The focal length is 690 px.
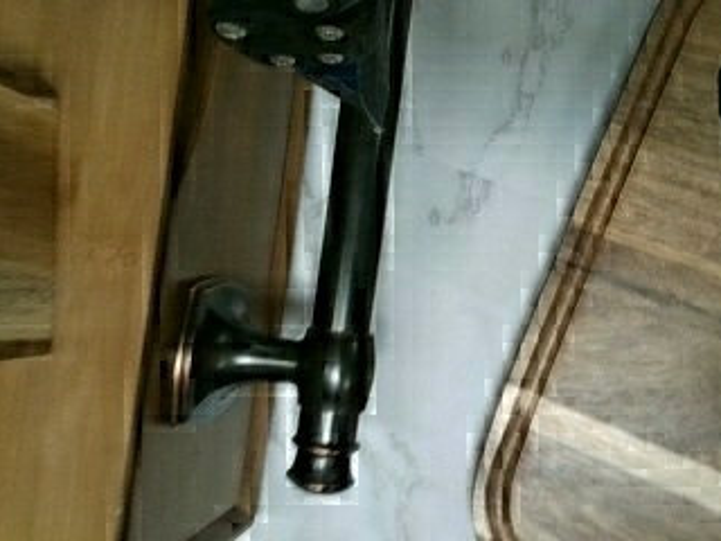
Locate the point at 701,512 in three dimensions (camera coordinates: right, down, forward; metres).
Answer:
(0.140, 0.099, 0.277)

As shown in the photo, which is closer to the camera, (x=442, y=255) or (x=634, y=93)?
(x=634, y=93)

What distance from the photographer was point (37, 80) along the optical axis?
0.717ft

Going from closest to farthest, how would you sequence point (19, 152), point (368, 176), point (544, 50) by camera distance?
point (19, 152) < point (368, 176) < point (544, 50)

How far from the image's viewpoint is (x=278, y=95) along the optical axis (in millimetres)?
302

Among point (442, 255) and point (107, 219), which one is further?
point (442, 255)

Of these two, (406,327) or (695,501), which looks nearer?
(695,501)

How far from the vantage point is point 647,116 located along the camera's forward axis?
28.7 centimetres

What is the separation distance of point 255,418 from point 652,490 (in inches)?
6.81

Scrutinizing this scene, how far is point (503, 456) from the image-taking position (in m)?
0.30

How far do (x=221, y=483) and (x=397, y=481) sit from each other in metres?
0.08

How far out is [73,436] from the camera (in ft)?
0.71

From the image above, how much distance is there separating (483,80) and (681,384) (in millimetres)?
159

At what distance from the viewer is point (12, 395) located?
22.1 cm

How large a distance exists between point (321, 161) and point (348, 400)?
13.2cm

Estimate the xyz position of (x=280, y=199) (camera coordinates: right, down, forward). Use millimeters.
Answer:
(-36, -32, 317)

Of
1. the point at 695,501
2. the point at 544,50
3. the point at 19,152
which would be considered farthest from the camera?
the point at 544,50

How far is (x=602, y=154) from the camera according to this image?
0.947 ft

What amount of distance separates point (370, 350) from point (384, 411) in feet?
0.28

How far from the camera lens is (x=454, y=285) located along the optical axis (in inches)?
12.49

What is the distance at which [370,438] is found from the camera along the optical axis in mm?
324

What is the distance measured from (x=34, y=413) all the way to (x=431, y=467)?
0.17m

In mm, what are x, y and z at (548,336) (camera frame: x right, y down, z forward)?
(81, 29, 293)
